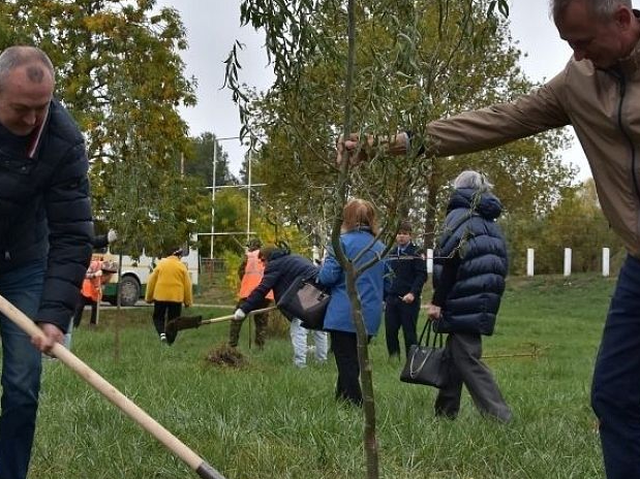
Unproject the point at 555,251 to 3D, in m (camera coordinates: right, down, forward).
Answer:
(10.92, 0.55, 48.27)

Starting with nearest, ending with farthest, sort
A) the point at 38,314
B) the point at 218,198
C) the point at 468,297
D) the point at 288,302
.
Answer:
the point at 38,314, the point at 468,297, the point at 288,302, the point at 218,198

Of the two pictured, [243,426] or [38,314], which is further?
[243,426]

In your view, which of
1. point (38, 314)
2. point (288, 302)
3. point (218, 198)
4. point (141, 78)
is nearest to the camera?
point (38, 314)

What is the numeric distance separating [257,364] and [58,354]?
7.34m

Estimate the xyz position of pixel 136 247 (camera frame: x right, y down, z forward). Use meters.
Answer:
(-2.54, 0.11, 14.29)

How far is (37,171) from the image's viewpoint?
4.36 metres

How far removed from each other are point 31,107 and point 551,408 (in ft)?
16.9

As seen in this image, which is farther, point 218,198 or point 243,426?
point 218,198

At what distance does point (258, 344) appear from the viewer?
1518 cm

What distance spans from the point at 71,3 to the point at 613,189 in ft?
61.5

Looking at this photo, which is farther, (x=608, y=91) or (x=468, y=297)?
(x=468, y=297)

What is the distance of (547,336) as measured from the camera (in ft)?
64.2

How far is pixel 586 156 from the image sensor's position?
3.76m

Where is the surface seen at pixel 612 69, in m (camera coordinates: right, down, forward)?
(1.02, -0.59, 3.64)

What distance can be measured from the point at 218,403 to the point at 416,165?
12.2ft

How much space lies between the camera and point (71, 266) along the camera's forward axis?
14.7ft

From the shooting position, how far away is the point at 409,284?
12759 millimetres

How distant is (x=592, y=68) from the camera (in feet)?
12.3

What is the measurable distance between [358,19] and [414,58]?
0.45m

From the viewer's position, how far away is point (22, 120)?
4.22 m

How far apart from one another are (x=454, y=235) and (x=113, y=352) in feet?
23.2

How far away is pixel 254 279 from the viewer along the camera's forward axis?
15.0 m
